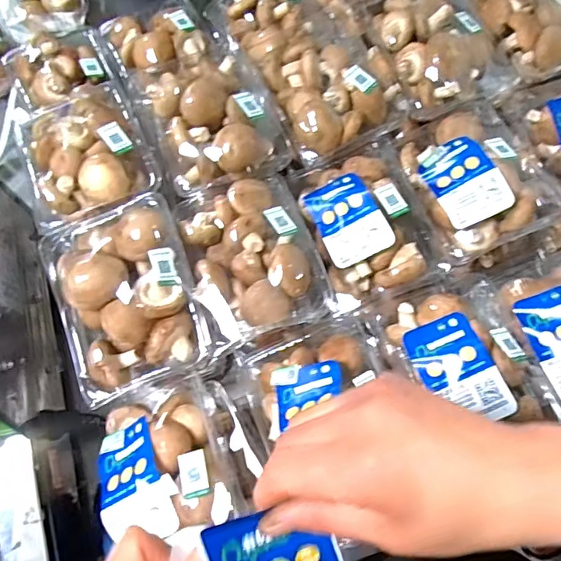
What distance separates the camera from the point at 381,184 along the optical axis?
1.670 feet

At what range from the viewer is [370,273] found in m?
0.49

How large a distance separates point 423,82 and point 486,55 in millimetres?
94

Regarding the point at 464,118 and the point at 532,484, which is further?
the point at 464,118

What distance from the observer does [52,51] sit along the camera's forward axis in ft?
2.01

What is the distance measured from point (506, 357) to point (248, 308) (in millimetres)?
228

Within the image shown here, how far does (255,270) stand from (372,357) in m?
0.13

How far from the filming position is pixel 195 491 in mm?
391

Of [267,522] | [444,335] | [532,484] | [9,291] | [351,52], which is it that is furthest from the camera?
[351,52]

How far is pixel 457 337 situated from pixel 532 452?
9.12 inches

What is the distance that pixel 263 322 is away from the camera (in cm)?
44.8

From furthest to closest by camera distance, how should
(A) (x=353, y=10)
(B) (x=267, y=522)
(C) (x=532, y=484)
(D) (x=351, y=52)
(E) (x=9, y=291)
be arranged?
(D) (x=351, y=52) > (A) (x=353, y=10) > (E) (x=9, y=291) > (B) (x=267, y=522) > (C) (x=532, y=484)

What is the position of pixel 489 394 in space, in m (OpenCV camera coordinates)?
(0.176, 0.096, 0.419)

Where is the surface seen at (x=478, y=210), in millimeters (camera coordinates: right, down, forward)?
(185, -66, 463)

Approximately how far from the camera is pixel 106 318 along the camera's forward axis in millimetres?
432

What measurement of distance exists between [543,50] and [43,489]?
0.69 m

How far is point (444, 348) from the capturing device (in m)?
0.44

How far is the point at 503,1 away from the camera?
565 mm

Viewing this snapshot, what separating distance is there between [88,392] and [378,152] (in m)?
0.38

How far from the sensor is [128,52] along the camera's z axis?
0.61 meters

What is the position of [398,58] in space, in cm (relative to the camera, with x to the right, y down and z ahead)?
(13.3, -24.9, 55.5)

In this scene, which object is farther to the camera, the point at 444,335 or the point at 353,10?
the point at 353,10

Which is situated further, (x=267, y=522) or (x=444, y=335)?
(x=444, y=335)
